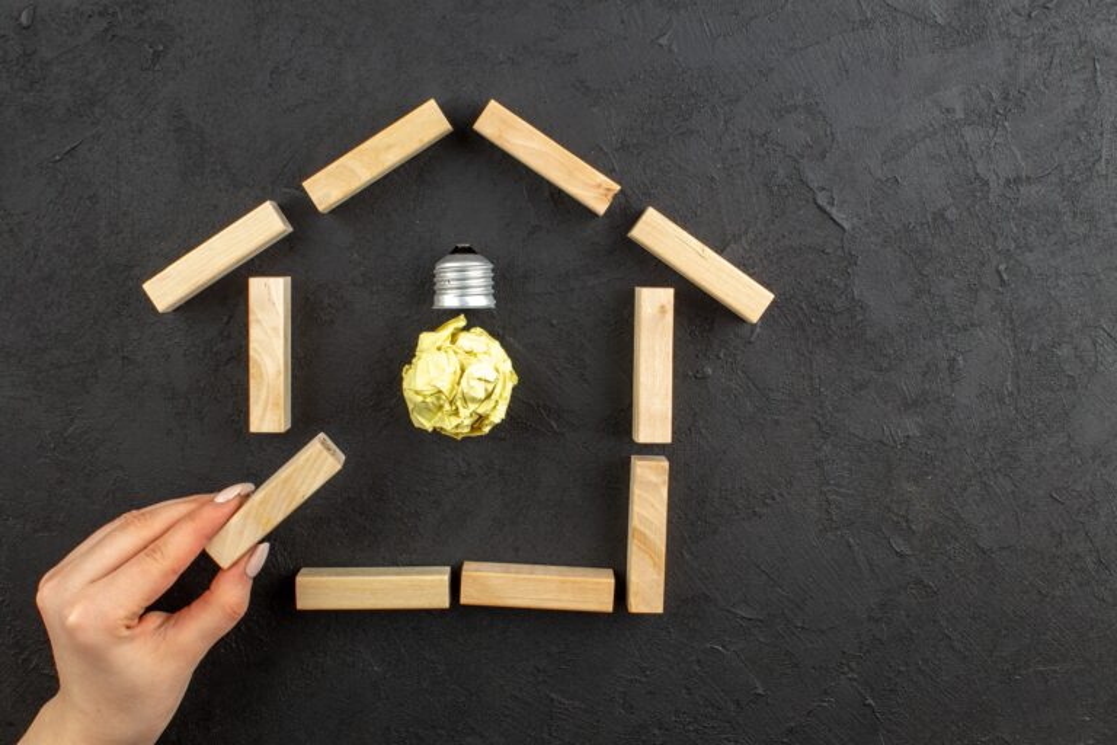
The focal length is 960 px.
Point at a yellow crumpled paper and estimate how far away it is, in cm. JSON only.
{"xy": [458, 381], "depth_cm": 41.6}
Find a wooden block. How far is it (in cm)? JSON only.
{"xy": [537, 587], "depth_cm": 45.5}
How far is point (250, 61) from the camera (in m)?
0.45
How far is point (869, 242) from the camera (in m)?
0.46
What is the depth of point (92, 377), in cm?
46.0
